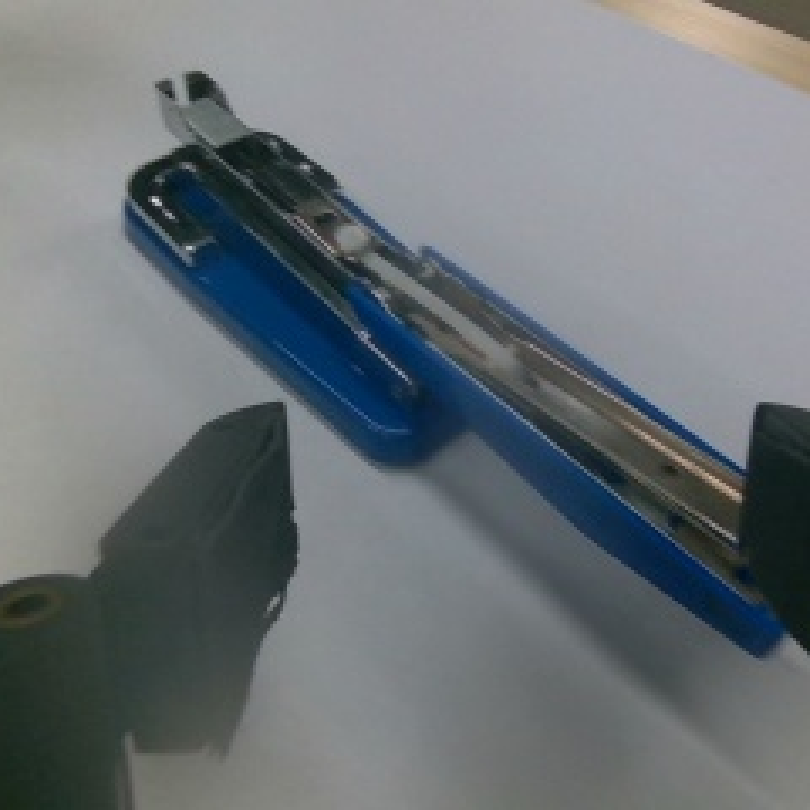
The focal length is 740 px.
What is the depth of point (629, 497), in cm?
13.1
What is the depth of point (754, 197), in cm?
25.2
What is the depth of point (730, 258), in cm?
23.0
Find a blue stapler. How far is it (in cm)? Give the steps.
Position in the image: (410, 356)
Endpoints: (393, 463), (509, 306)
Size in the image = √((509 − 393)² + (463 − 306)²) = 195 px
Real size ≈ 4.5 cm
Distance = focal length × real size / size in the image = 740 × 4.5 / 195 = 17.1 cm
